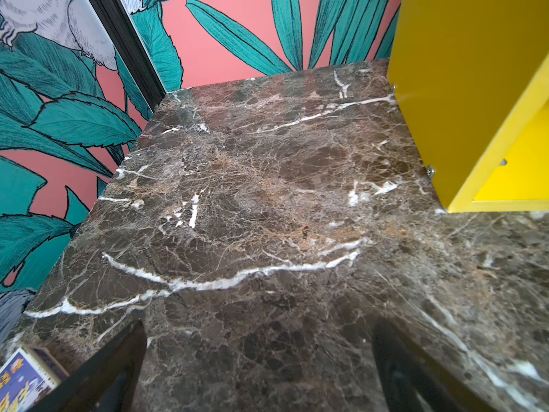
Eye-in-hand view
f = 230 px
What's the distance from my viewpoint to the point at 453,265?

16.1 centimeters

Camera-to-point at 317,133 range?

26.2 centimeters

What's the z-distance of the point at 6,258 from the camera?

21.3 centimeters

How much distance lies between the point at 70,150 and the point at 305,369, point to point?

34.9 centimeters

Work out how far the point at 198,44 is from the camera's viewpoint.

36.7 centimeters

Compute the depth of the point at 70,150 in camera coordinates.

27.6 centimeters

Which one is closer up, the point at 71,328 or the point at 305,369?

the point at 305,369

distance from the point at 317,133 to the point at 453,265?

16.7 centimeters

